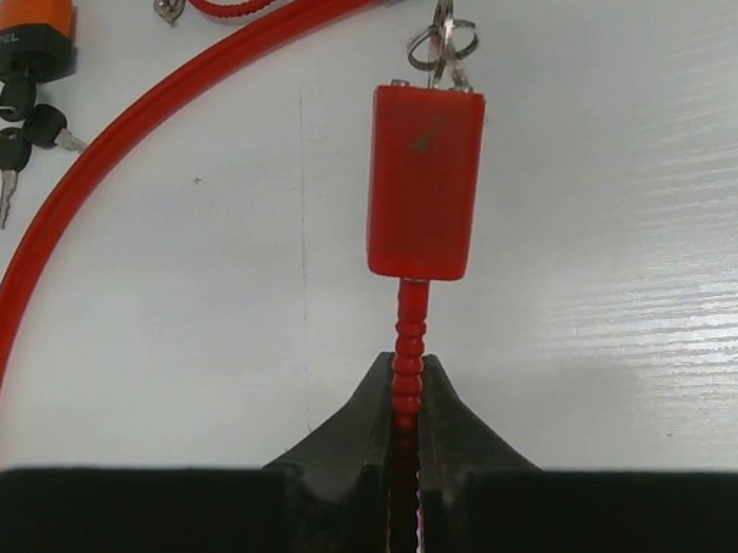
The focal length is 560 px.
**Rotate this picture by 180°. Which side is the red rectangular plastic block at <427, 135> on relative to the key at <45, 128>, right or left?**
left

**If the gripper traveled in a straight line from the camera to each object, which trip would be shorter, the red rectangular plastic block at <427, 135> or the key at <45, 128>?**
the red rectangular plastic block

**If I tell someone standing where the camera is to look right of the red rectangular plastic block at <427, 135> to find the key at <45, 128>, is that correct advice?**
no

